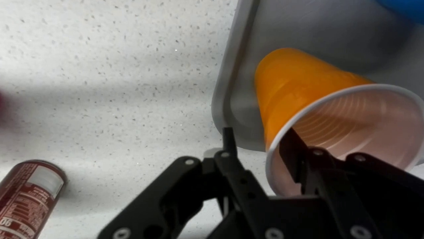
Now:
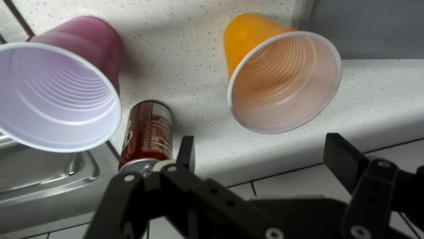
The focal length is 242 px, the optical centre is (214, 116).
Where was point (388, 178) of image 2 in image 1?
on the gripper
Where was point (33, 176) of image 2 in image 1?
out of view
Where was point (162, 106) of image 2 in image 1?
[50, 170]
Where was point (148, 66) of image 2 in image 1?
[36, 125]
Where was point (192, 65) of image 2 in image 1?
[91, 131]
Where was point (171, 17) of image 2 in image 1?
[63, 79]
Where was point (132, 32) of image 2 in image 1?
[14, 86]
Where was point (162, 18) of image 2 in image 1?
[52, 77]
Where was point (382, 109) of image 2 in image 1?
hidden
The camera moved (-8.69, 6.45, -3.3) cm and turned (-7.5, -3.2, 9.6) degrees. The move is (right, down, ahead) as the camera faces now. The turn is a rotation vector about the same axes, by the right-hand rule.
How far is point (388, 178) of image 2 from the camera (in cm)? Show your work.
In image 1: it moves with the camera, so can't triangulate
Estimated depth ~ 10.0 cm
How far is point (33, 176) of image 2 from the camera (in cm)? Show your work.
In image 1: out of view, so can't triangulate
Estimated depth ~ 37.8 cm
